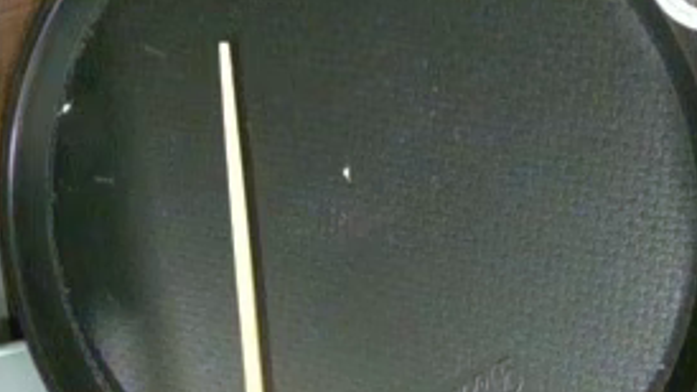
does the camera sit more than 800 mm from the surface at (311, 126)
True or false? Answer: False
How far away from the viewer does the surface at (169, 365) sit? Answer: 43.9 cm
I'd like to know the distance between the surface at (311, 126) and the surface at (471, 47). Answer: 8.5 cm
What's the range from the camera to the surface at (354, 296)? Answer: 39.4 cm
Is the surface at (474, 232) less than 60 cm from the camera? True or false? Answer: True
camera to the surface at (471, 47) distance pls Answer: 35.6 cm
